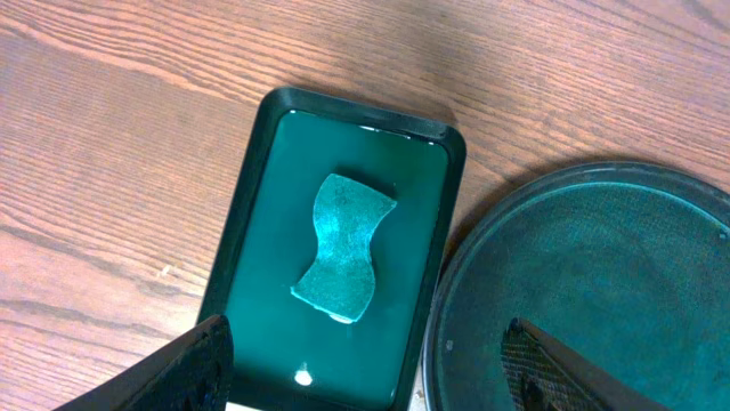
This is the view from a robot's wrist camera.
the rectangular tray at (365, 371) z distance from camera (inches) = 13.3
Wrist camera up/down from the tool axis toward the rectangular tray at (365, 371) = down
